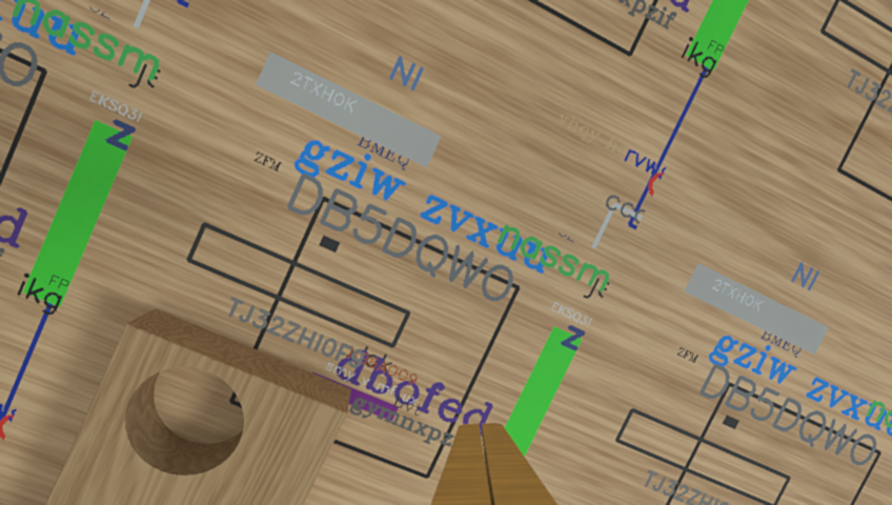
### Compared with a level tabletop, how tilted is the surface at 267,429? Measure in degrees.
0

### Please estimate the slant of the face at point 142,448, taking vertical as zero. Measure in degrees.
0

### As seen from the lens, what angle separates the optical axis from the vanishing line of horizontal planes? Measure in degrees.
80

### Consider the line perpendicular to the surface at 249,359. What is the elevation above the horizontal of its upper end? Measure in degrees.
0

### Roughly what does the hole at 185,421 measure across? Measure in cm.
5.3

